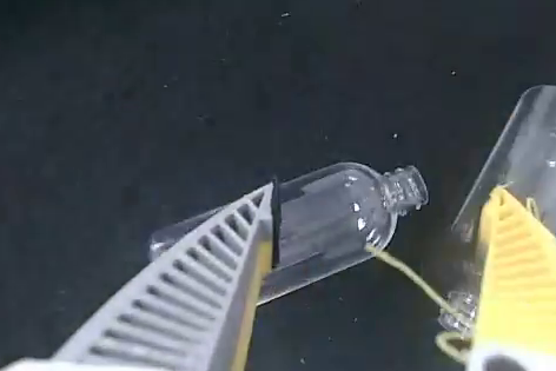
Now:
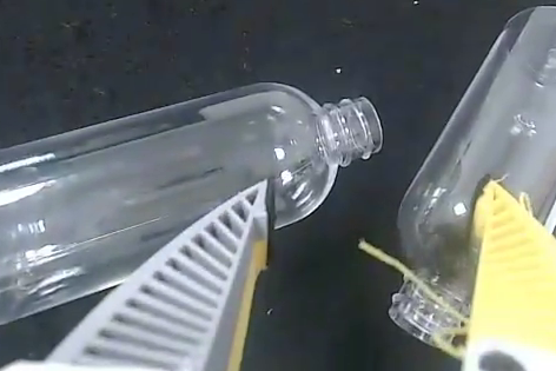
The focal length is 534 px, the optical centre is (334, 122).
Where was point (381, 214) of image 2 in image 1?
[434, 247]
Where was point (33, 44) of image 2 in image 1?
[179, 134]
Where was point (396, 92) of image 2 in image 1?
[442, 149]
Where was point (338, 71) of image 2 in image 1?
[396, 136]
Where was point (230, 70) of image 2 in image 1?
[316, 142]
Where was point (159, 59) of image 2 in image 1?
[266, 138]
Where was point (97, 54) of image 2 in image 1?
[223, 138]
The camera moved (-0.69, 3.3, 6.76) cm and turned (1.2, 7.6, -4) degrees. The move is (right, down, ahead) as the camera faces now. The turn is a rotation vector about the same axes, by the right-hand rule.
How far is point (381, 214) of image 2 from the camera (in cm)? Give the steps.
In image 1: (434, 247)
Lens distortion: small
Without the rotation = (434, 247) rotated by (-1.2, -7.6, 4) degrees = (353, 261)
Disparity in y = 261 − 214 = 47 px
Pixels from centre = 261 − 122 = 139 px
Depth = (focal length × move down − pixels from centre × move ahead) / disparity = (534 × 3.3 − 139 × 6.76) / 47 = (1762.2 − 939.64) / 47 = 822.56 / 47 = 17.5 cm
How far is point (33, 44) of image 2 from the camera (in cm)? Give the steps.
In image 1: (179, 134)
Lens distortion: small
Without the rotation = (179, 134) rotated by (-1.2, -7.6, 4) degrees = (98, 132)
Disparity in y = 132 − 44 = 88 px
Pixels from centre = 132 − 122 = 10 px
Depth = (focal length × move down − pixels from centre × move ahead) / disparity = (534 × 3.3 − 10 × 6.76) / 88 = (1762.2 − 67.6) / 88 = 1694.6 / 88 = 19.3 cm
